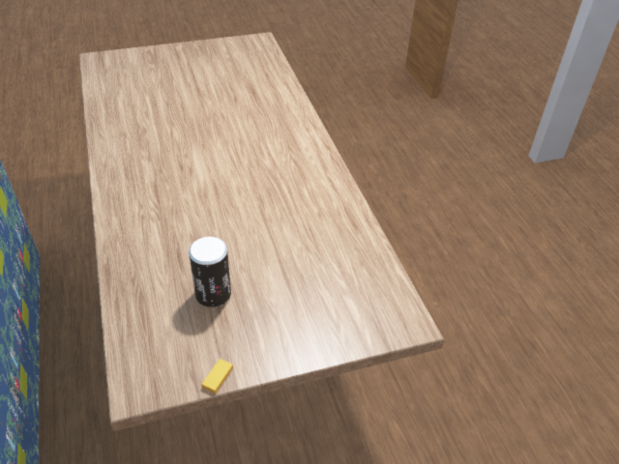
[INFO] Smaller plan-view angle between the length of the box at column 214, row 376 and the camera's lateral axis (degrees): 64
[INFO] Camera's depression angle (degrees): 44
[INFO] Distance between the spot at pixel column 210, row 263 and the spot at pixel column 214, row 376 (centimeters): 18.6
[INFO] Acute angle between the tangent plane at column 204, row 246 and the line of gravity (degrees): 90
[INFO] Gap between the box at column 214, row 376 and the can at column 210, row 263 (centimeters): 11.6
